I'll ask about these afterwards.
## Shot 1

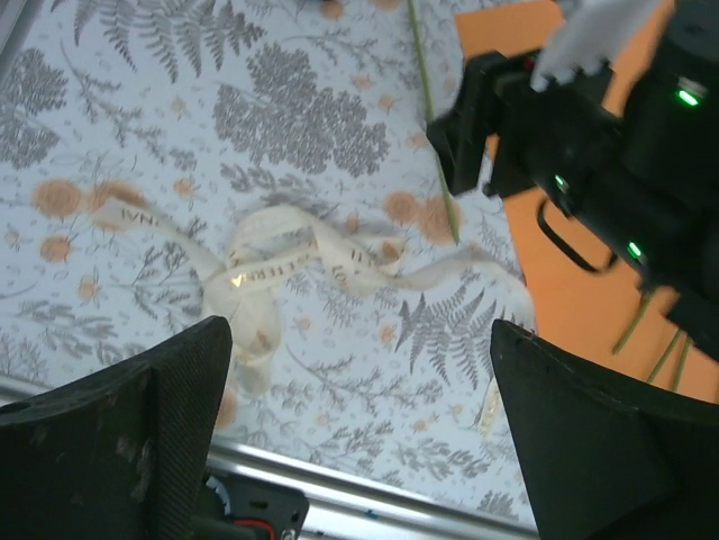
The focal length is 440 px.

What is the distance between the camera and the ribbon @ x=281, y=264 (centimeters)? 36.8
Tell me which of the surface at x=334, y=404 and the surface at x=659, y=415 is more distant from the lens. surface at x=334, y=404
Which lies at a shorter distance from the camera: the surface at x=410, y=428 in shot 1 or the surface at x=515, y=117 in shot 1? surface at x=515, y=117 in shot 1
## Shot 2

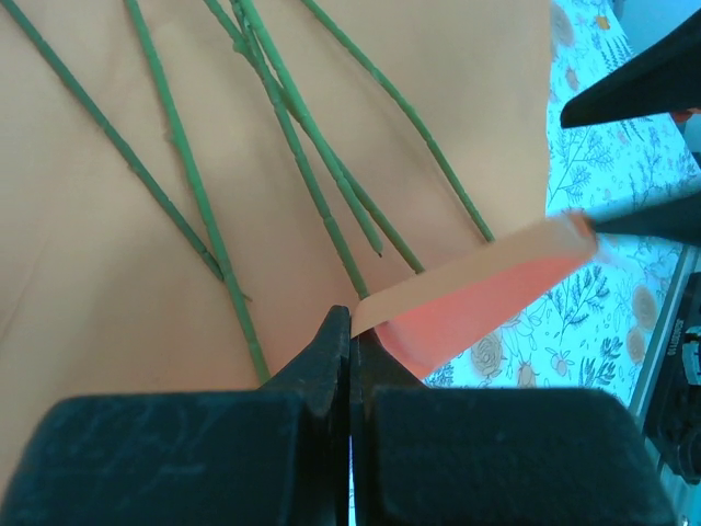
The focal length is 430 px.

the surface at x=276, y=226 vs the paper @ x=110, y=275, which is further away surface at x=276, y=226
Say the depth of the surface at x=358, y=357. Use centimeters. 9.8
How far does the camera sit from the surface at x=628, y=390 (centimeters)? 32.9
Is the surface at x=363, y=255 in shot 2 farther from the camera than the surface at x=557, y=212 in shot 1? no
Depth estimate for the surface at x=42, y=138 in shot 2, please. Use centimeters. 16.1
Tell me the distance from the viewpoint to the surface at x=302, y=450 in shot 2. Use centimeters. 3.9
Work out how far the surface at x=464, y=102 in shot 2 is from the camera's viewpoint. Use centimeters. 29.5
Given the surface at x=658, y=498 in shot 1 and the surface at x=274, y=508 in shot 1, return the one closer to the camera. surface at x=658, y=498 in shot 1
